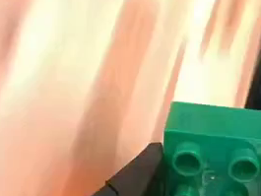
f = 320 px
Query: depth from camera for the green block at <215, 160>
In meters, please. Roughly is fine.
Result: I'd say 0.09 meters.
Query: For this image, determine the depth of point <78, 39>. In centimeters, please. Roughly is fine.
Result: Roughly 36 centimeters.
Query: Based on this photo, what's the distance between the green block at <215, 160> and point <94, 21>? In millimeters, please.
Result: They're about 302 millimeters apart.
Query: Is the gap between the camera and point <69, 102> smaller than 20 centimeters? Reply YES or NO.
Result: NO
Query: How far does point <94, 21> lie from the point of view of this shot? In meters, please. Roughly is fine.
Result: Depth: 0.37 meters.
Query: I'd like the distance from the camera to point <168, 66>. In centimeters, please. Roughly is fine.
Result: Approximately 41 centimeters.
